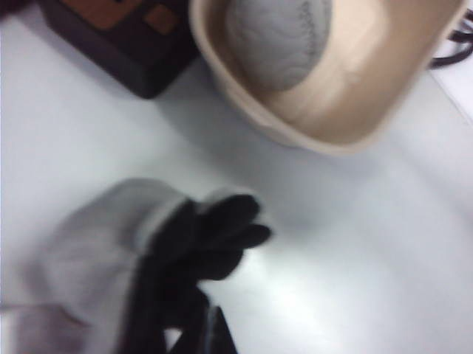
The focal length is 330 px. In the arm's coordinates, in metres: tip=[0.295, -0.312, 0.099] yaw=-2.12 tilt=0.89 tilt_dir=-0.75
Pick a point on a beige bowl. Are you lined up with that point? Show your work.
Beige bowl: at (383, 40)
Going straight down, the gripper lands at: (194, 309)
Error right in the picture ≈ 0.126 m
Error up in the picture ≈ 0.181 m
Picture right, in the arm's axes = (cos(yaw), sin(yaw)) = (cos(-2.12), sin(-2.12)) = (-0.522, -0.853)
Picture up, in the arm's axes = (-sin(yaw), cos(yaw)) = (0.853, -0.522)
Move = error right × picture right + error up × picture up = 0.126 × (-0.522, -0.853) + 0.181 × (0.853, -0.522) = (0.089, -0.202) m
Goal = tip + move = (0.295, -0.312) + (0.089, -0.202) = (0.384, -0.514) m
Distance to move = √(0.089² + (-0.202)²) = 0.221 m
Lined up (within 0.02 m)? 0.221 ≥ 0.02, so no
